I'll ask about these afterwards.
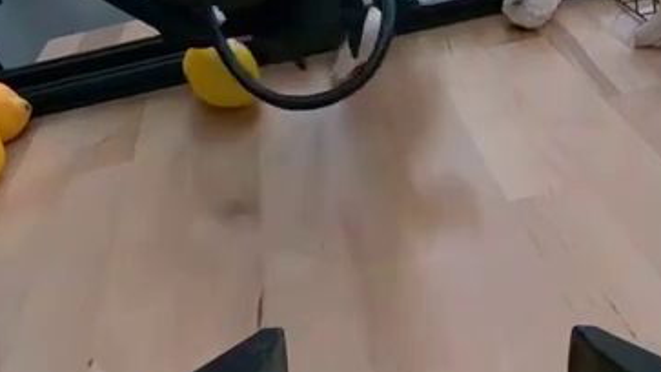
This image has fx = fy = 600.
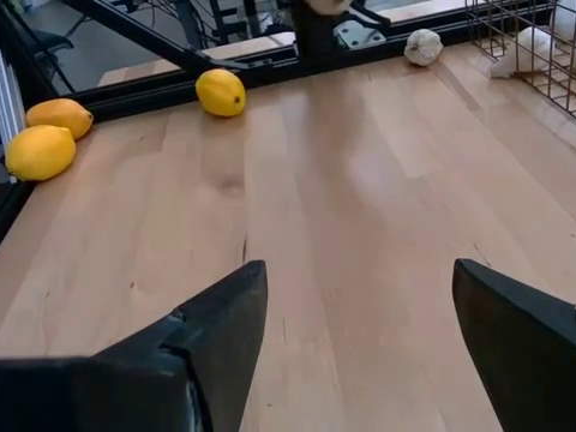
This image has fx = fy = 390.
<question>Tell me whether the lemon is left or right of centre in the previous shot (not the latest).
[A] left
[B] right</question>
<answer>[A] left</answer>
